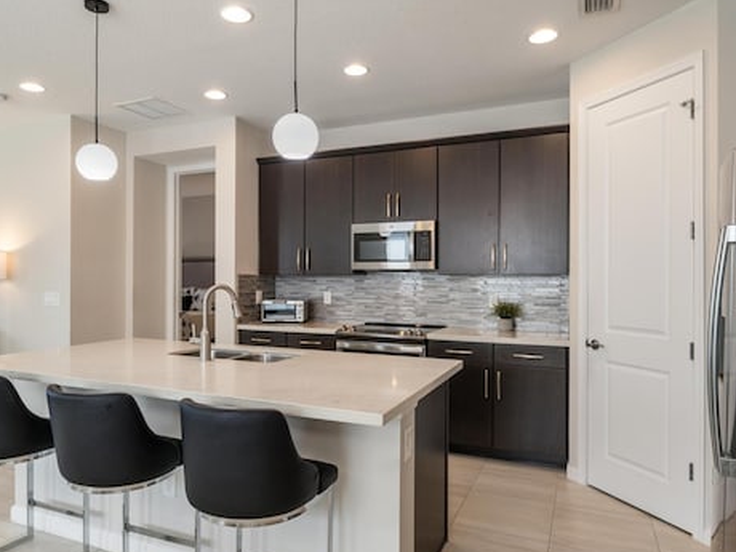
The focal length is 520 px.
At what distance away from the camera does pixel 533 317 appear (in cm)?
425

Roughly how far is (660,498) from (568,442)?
2.35 ft

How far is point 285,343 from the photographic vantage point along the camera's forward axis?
4460 mm

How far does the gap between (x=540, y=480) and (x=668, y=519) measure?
2.54 feet

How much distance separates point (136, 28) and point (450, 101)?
2370mm

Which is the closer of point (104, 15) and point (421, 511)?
point (421, 511)

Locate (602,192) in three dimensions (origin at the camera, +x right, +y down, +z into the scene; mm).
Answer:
(1416, -504, 3216)

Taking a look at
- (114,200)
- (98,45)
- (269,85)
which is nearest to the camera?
(98,45)

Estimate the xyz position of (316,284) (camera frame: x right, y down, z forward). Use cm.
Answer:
(-51, 8, 506)

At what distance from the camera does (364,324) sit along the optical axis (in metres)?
4.75

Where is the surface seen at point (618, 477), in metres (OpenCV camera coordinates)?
(1.47, 1.19, 3.13)

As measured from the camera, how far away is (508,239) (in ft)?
13.2

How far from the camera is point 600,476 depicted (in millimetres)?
3256

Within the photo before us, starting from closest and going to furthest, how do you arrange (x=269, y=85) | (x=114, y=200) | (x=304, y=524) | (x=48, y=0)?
(x=304, y=524) < (x=48, y=0) < (x=269, y=85) < (x=114, y=200)

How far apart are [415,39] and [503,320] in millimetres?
2186

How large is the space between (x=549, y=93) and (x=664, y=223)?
1644 millimetres

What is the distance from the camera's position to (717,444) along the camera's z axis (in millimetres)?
1681

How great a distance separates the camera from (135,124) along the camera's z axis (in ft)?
15.6

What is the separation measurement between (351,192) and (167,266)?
2.24 meters

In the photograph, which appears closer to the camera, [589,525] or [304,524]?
[304,524]

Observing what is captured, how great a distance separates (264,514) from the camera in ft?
5.31

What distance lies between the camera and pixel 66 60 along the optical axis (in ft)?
10.8

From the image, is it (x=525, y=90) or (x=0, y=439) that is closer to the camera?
(x=0, y=439)
